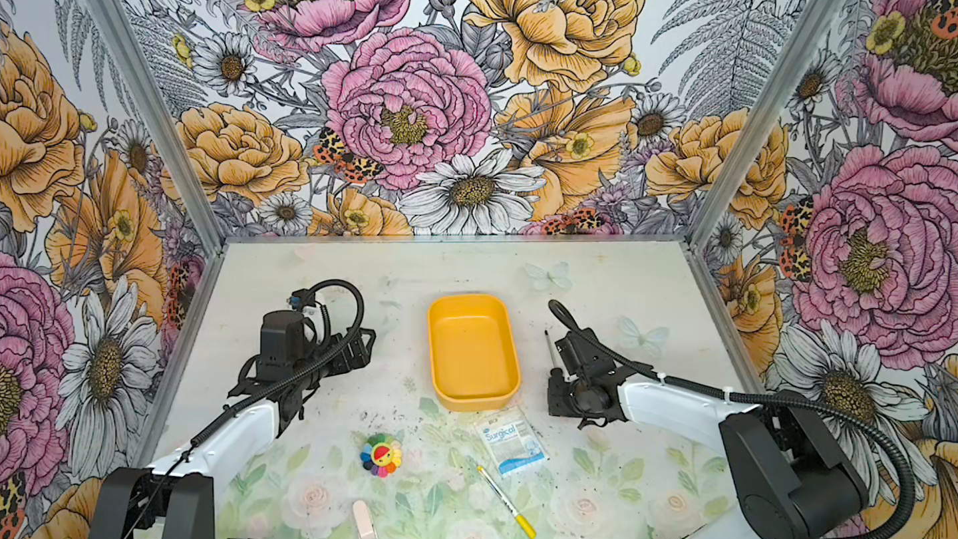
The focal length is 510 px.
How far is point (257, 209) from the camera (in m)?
1.217
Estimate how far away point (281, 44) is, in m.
0.919
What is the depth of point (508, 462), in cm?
88.4
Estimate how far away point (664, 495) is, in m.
0.854
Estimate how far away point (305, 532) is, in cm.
81.8
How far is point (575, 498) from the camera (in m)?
0.849
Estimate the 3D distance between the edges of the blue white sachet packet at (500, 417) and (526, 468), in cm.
9.8
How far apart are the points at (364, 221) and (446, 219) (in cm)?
20.3
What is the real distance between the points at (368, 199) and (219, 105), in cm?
36.4
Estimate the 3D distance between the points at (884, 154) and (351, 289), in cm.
82.4
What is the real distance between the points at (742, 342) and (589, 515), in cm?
56.0
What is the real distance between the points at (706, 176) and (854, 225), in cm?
37.1
